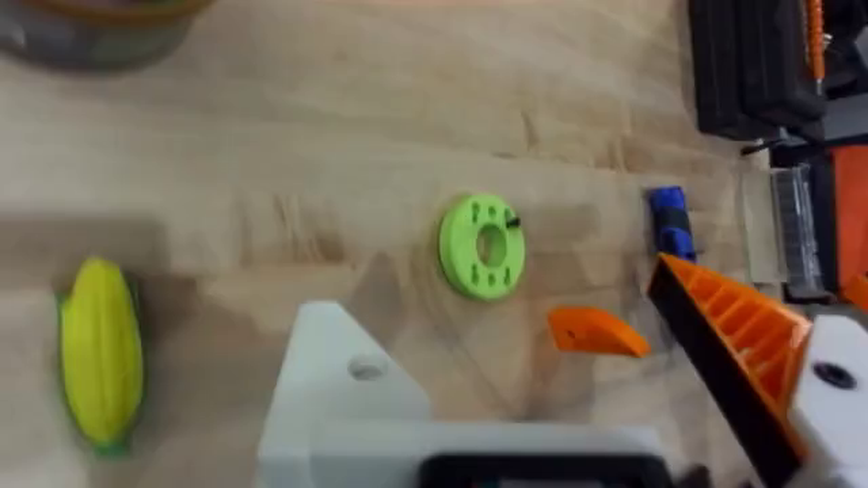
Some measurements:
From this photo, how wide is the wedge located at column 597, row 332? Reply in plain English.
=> Around 41 millimetres across.
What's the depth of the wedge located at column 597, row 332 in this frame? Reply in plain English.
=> That's 456 millimetres.
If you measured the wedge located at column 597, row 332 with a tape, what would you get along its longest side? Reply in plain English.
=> My estimate is 86 millimetres.
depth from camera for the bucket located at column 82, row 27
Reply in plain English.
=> It's 202 millimetres away.
